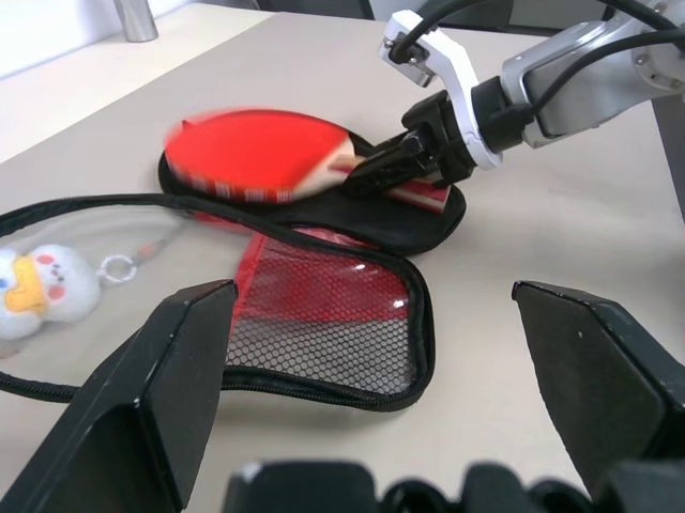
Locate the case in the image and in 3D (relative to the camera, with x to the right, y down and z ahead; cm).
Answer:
[322, 322], at (-1.1, 3.7, 24.3)

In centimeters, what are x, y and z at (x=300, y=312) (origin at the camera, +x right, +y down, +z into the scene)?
(-2.5, 3.2, 24.9)

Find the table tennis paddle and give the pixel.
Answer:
(258, 150)

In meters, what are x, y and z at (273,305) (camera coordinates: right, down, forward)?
(-0.041, 0.028, 0.253)

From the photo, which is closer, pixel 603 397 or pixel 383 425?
pixel 603 397

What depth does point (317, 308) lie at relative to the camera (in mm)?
251

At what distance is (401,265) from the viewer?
0.271 metres

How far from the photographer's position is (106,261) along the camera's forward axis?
0.291 metres

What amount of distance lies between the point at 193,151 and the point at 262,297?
17.3cm

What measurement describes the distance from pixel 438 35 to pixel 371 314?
178 mm

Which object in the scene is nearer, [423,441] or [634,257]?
[423,441]

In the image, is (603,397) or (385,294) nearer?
(603,397)

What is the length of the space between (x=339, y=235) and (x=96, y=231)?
0.184m

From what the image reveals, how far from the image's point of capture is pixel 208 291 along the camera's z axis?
0.088 metres

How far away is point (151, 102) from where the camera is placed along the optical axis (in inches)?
19.24

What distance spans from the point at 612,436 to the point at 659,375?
1.4 centimetres

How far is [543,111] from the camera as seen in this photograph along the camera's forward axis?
9.88 inches

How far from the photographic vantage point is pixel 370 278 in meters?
0.268

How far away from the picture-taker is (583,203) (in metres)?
0.339
